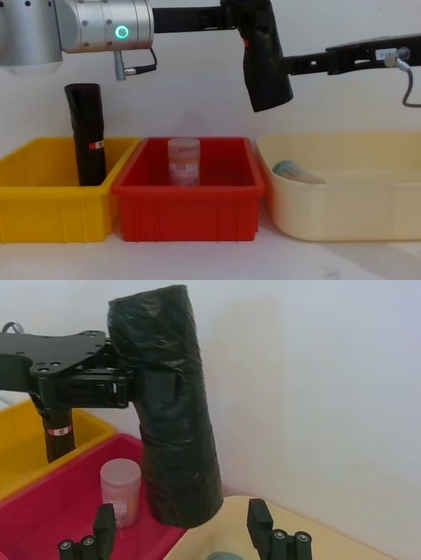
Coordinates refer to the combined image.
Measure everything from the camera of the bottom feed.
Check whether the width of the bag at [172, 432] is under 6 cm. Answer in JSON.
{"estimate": true}
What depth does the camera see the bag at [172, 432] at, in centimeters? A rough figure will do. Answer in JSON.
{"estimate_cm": 19}
